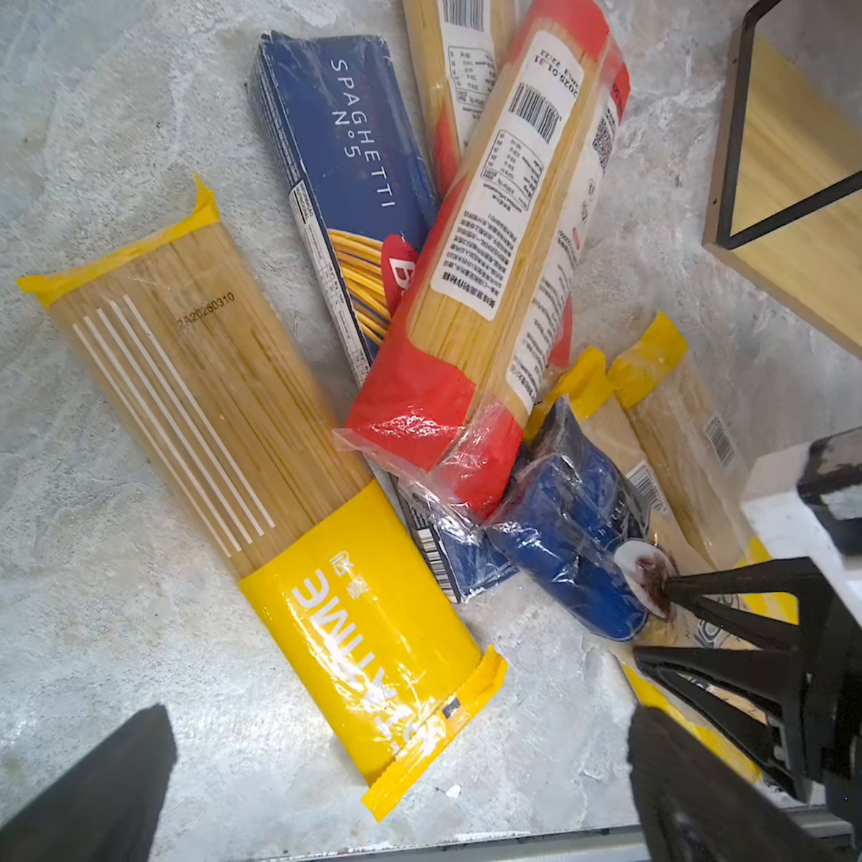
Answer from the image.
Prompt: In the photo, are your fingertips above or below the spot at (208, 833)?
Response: above

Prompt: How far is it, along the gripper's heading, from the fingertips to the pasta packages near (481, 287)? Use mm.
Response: ~173 millimetres

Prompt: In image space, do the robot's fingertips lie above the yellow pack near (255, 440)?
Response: no

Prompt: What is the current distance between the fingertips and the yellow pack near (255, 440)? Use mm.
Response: ~144 millimetres

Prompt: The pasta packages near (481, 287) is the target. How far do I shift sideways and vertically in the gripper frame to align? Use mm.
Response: 35 millimetres to the right and 44 millimetres up

